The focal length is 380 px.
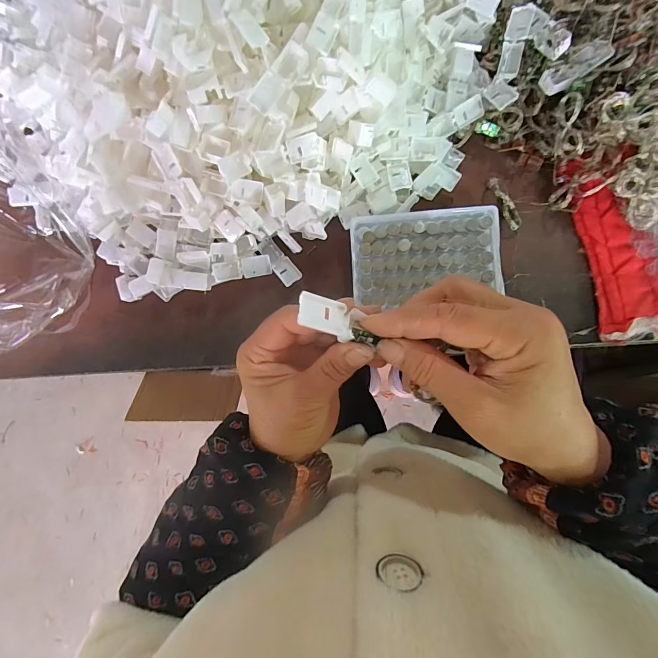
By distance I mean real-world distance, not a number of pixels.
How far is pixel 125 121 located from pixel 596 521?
0.423m

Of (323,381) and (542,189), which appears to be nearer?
(323,381)

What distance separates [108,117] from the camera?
1.011 ft

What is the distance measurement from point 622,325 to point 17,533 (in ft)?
5.138

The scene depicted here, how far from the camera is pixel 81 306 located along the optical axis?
15.61 inches

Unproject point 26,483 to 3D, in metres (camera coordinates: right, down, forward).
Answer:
(-0.941, 0.480, 1.170)

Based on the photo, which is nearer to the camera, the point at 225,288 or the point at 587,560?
the point at 587,560

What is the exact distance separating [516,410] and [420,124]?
27.7 cm

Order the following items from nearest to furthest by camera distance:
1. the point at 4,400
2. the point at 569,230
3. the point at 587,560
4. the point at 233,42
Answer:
the point at 587,560, the point at 233,42, the point at 569,230, the point at 4,400

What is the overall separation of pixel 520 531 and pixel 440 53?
0.390m

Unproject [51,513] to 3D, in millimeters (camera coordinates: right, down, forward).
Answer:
(-839, 558, 1140)

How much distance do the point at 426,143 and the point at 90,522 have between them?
4.507 ft

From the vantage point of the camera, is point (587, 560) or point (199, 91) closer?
point (587, 560)

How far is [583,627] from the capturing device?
169mm

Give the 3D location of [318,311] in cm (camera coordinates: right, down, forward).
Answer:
(-0.5, -1.0, 20.3)

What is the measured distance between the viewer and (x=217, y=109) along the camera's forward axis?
0.299 metres

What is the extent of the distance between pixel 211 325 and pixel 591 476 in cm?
33.1

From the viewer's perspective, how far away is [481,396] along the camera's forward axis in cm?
18.4

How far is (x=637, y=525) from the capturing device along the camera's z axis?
19.0cm

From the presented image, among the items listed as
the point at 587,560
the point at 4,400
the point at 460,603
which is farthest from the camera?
the point at 4,400

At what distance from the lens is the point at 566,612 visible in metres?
0.174

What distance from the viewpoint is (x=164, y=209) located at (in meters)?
0.363

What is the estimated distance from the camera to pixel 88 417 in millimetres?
1179
